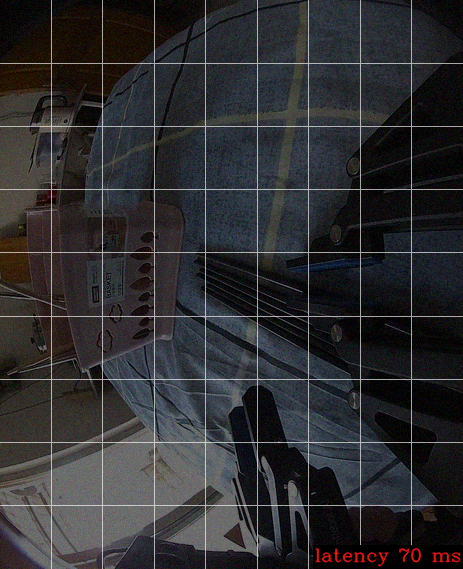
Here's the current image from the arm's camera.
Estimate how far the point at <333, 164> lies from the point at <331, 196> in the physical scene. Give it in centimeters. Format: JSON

{"answer_cm": 1.9}

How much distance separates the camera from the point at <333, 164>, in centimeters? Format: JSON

{"answer_cm": 10.0}

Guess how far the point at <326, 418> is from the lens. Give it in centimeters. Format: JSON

{"answer_cm": 13.1}

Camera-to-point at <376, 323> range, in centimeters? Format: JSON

{"answer_cm": 6.5}

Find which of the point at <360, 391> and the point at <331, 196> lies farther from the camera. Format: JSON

{"answer": "point at <331, 196>"}

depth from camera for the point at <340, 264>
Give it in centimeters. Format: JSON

{"answer_cm": 8.0}

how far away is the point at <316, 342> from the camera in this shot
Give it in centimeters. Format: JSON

{"answer_cm": 12.8}

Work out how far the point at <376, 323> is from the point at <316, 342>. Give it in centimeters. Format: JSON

{"answer_cm": 6.7}

